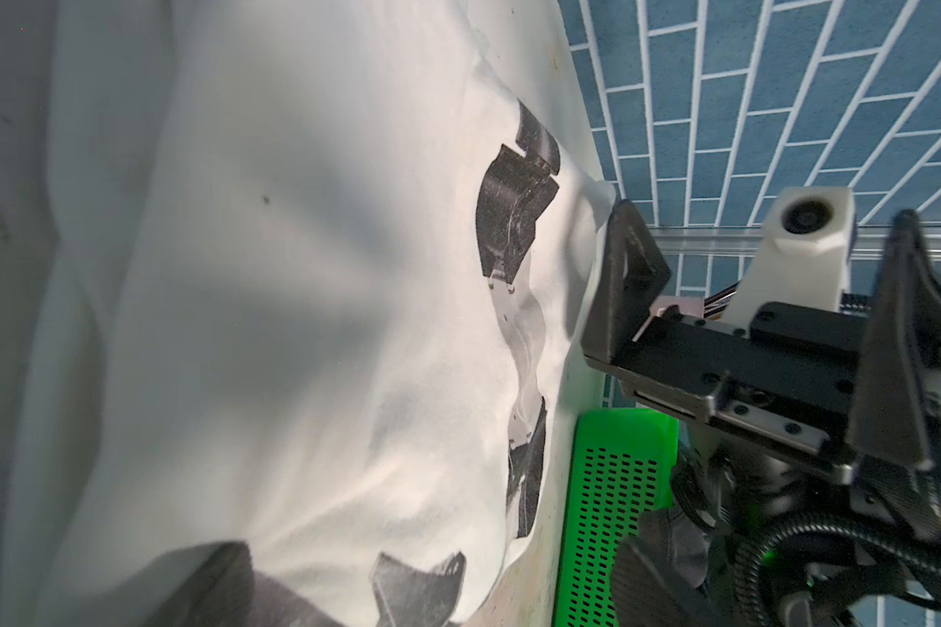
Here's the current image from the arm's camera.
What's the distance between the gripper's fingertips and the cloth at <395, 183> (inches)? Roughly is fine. 3
